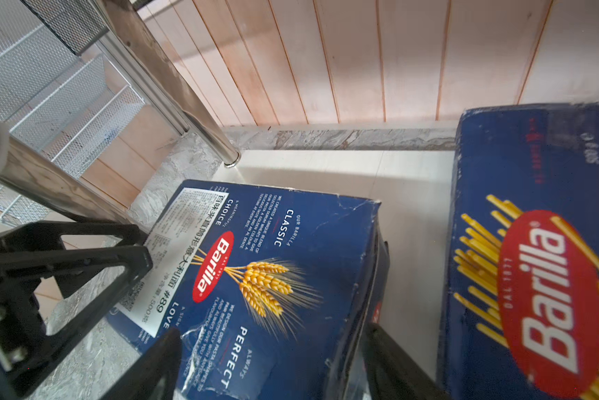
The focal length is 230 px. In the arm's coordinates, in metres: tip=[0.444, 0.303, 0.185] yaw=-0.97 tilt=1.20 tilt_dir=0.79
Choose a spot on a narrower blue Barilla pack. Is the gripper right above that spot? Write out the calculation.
Narrower blue Barilla pack: at (528, 253)
Where the gripper would land: (301, 354)
Error right in the picture ≈ 0.119 m
Error up in the picture ≈ 0.040 m
Picture right, in the arm's axes = (cos(yaw), sin(yaw)) = (cos(-0.97), sin(-0.97)) = (0.565, -0.825)
Picture up, in the arm's axes = (-sin(yaw), cos(yaw)) = (0.825, 0.565)
Move = error right × picture right + error up × picture up = 0.119 × (0.565, -0.825) + 0.040 × (0.825, 0.565) = (0.100, -0.076) m
New position = tip + move = (0.444, 0.303) + (0.100, -0.076) = (0.544, 0.227) m
Length of the move = √(0.100² + (-0.076)²) = 0.126 m
Lined up (within 0.02 m)? 0.126 ≥ 0.02, so no
